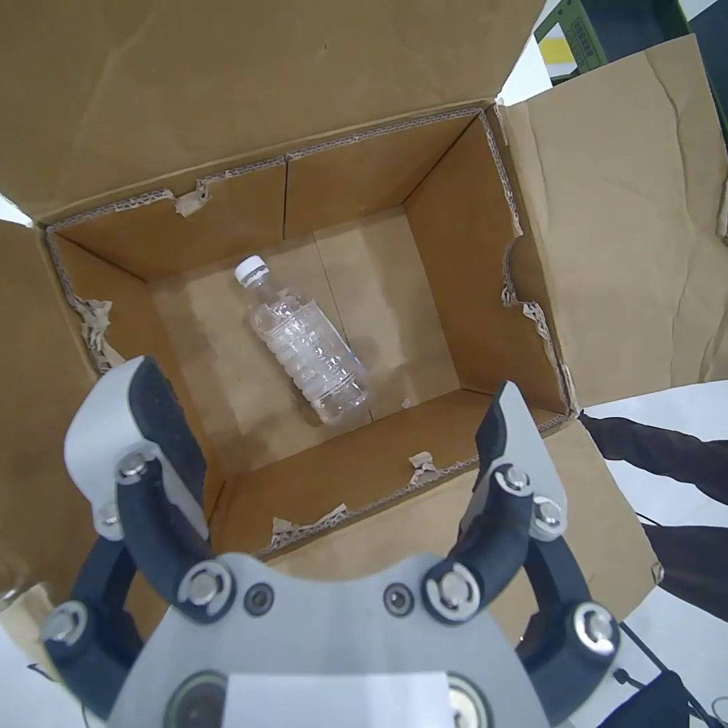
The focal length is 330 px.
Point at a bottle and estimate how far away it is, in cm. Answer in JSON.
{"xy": [297, 332], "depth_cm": 31.0}
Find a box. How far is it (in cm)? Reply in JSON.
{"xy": [554, 243], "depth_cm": 22.6}
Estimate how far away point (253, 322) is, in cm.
32.2
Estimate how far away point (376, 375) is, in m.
0.375
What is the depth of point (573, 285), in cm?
22.9
